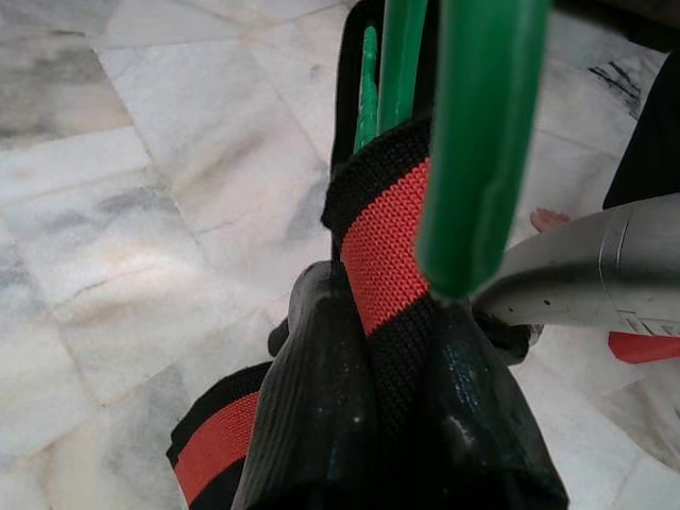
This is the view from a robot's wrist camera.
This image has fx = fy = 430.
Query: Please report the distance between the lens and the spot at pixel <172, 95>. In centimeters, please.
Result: It's roughly 96 centimeters from the lens.
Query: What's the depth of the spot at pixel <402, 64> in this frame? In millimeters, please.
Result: Its depth is about 79 millimeters.
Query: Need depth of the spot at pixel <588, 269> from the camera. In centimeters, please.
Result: That's 33 centimeters.
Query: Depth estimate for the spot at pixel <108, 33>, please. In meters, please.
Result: 1.00 meters, roughly.
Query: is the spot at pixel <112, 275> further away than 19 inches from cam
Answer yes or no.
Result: Yes.
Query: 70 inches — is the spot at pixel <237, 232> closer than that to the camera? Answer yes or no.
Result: Yes.
